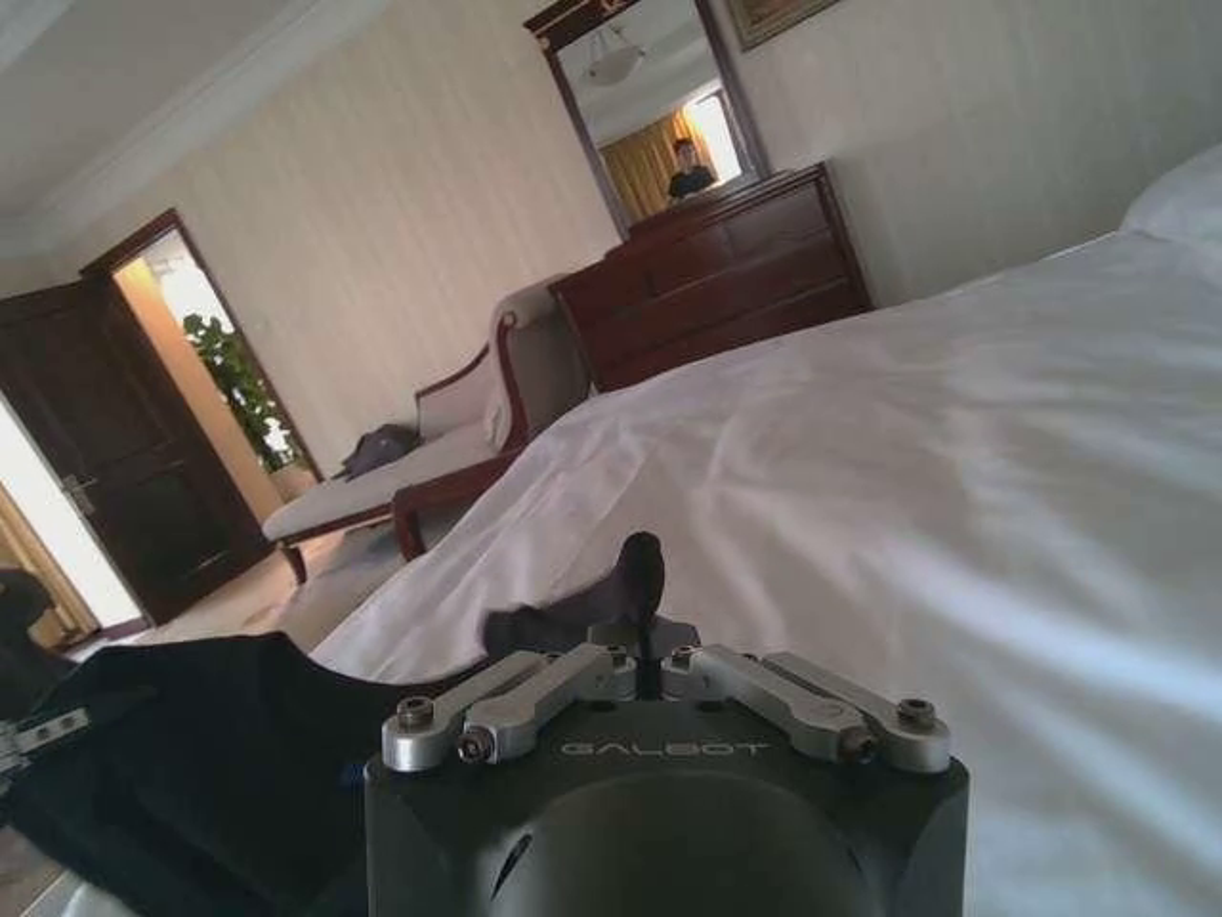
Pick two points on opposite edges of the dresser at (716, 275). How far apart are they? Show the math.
Actual size ≈ 113.2 cm
Edge pixels: (570, 321), (847, 234)
Size in the image = √((847 - 570)² + (321 - 234)²) = 290 px
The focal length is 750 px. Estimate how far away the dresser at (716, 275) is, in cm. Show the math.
Distance from the camera = focal length × actual size / size in the image = 750 × 113.2 / 290 = 292.8 cm
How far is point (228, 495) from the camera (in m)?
4.914
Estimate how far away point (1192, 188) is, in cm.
100.6
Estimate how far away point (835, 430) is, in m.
0.802
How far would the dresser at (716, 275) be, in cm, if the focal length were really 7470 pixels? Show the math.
Distance from the camera = focal length × actual size / size in the image = 7470 × 113.2 / 290 = 2915.9 cm
